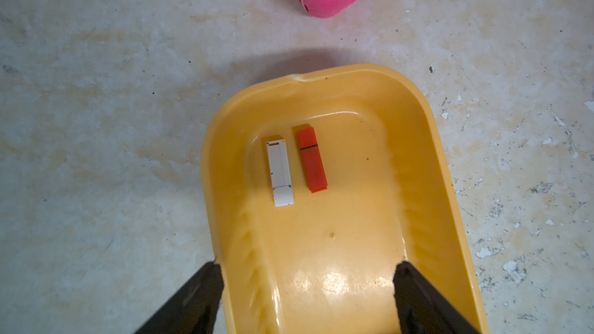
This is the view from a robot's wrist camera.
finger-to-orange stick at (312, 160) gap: 116 mm
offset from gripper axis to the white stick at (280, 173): left by 30 mm and down by 25 mm
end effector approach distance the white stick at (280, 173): 108 mm
